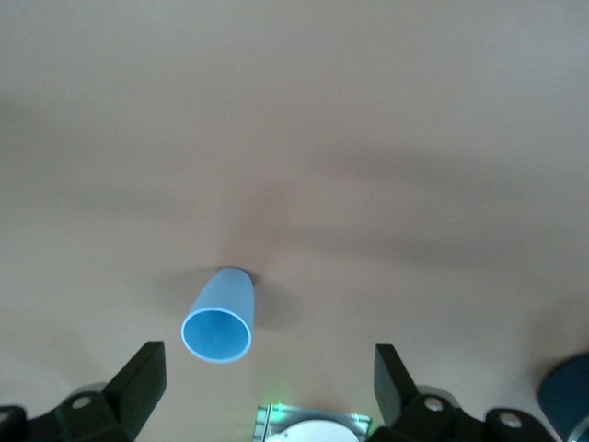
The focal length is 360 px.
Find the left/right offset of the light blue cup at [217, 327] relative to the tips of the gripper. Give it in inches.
About 3.4 inches to the left, I think.

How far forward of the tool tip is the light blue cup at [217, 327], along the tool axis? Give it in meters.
Roughly 0.273 meters ahead of the tips.

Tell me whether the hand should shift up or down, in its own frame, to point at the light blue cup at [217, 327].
Go down.

